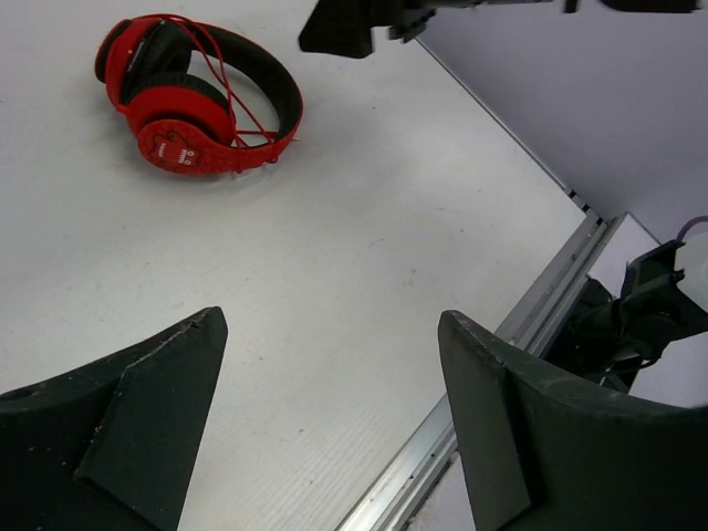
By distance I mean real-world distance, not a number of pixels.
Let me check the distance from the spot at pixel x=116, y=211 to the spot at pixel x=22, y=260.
roughly 77 millimetres
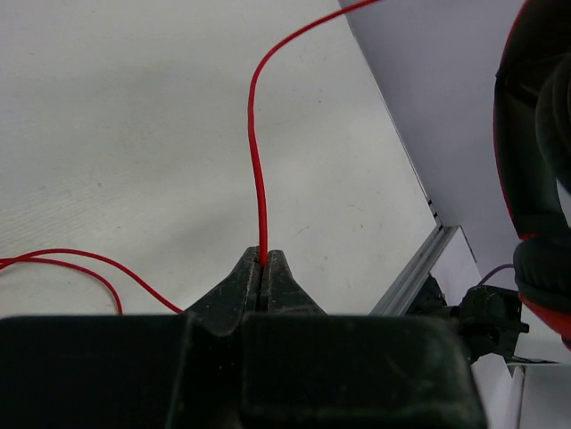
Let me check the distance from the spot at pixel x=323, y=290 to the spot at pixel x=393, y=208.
roughly 234 millimetres
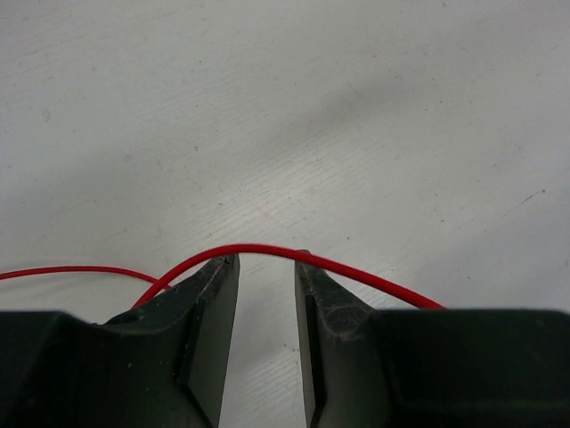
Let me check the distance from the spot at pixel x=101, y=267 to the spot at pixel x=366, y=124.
roughly 190 millimetres
